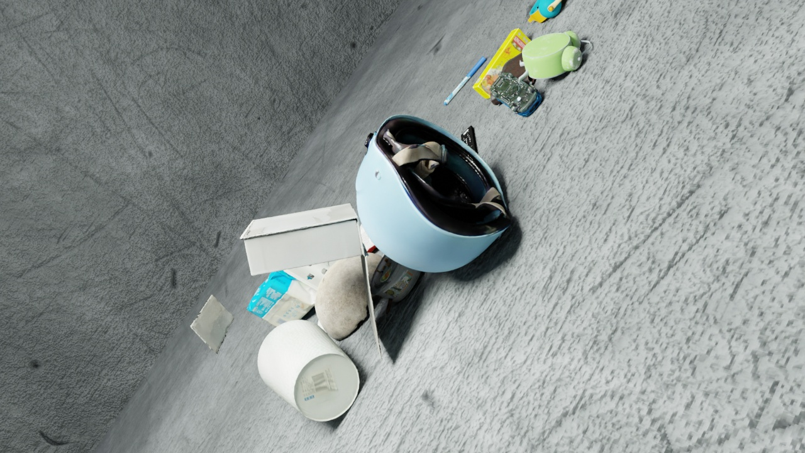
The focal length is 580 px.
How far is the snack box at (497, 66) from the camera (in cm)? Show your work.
Opposite edges: (522, 32), (479, 94)
Physical size across the view ≈ 15.4 cm
Apparent size = √((522 - 479)² + (94 - 32)²) = 75 px
Distance from the camera = focal length × physical size / apparent size = 580 × 15.4 / 75 = 119.1 cm
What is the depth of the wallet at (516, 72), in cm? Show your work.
Opposite edges: (492, 104), (532, 79)
Physical size across the view ≈ 9.0 cm
Apparent size = √((532 - 492)² + (104 - 79)²) = 47 px
Distance from the camera = focal length × physical size / apparent size = 580 × 9.0 / 47 = 111.1 cm
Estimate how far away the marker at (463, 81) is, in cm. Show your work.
Opposite edges: (485, 57), (444, 104)
Physical size across the view ≈ 14.9 cm
Apparent size = √((485 - 444)² + (104 - 57)²) = 62 px
Distance from the camera = focal length × physical size / apparent size = 580 × 14.9 / 62 = 139.4 cm
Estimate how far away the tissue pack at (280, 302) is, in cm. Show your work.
Opposite edges: (259, 286), (306, 315)
Physical size across the view ≈ 12.3 cm
Apparent size = √((306 - 259)² + (315 - 286)²) = 55 px
Distance from the camera = focal length × physical size / apparent size = 580 × 12.3 / 55 = 129.7 cm
